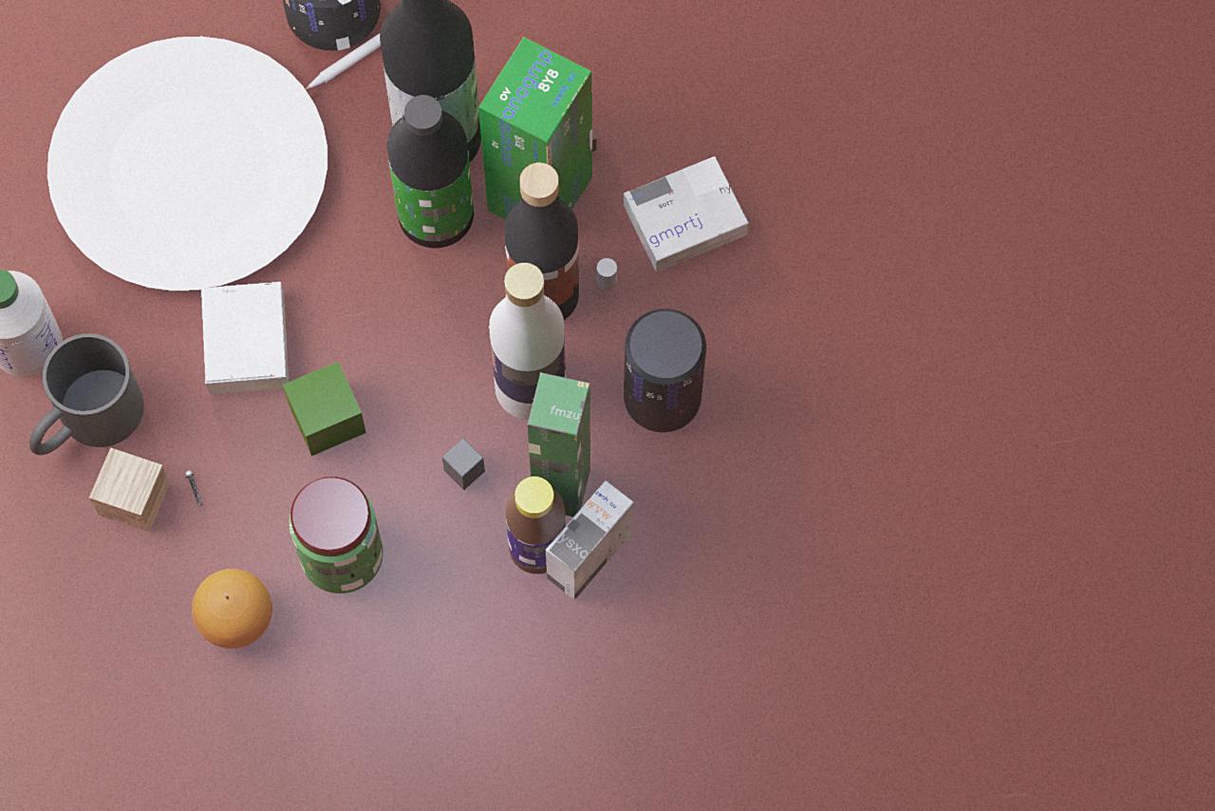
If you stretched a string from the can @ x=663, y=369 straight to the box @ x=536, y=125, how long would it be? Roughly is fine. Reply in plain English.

The real-world distance between the can @ x=663, y=369 and the box @ x=536, y=125 is approximately 0.2 m.

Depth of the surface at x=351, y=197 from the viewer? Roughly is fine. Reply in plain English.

The scene depth at the surface at x=351, y=197 is 2.5 m.

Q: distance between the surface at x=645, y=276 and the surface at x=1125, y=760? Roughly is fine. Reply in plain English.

Going straight from the surface at x=645, y=276 to the surface at x=1125, y=760 covers 0.6 m.

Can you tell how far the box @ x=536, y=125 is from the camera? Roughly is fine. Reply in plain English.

From where the picture was taken, the box @ x=536, y=125 is about 2.3 m away.

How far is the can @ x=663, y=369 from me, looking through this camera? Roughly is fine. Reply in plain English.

The distance from the camera to the can @ x=663, y=369 is 2.3 m.

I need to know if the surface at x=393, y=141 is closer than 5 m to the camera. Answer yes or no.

yes

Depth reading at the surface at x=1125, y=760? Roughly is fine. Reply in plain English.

The picture puts the surface at x=1125, y=760 at a depth of 2.3 m.

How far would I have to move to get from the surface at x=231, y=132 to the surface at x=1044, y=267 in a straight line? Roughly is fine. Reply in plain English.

Measured in 3D, the distance from the surface at x=231, y=132 to the surface at x=1044, y=267 is 0.7 m.

